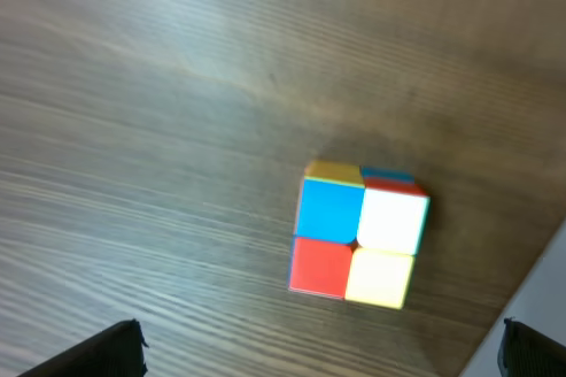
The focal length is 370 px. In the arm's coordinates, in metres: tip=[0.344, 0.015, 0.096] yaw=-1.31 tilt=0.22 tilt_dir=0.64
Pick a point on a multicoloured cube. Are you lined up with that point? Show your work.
Multicoloured cube: at (362, 207)
Spot straight below the gripper: (333, 253)
Gap right in the picture: about 0.011 m
Gap up in the picture: about 0.020 m
Picture right, in the arm's axes = (cos(yaw), sin(yaw)) = (cos(-1.31), sin(-1.31)) = (0.258, -0.966)
Picture up, in the arm's axes = (-sin(yaw), cos(yaw)) = (0.966, 0.258)
Move = gap right * picture right + gap up * picture up = 0.011 * (0.258, -0.966) + 0.020 * (0.966, 0.258) = (0.022, -0.005) m
New position = tip + move = (0.344, 0.015) + (0.022, -0.005) = (0.366, 0.010) m
Distance to move = sqrt(0.022^2 + (-0.005)^2) = 0.023 m
Lined up (within 0.02 m)? 0.023 >= 0.02, so no
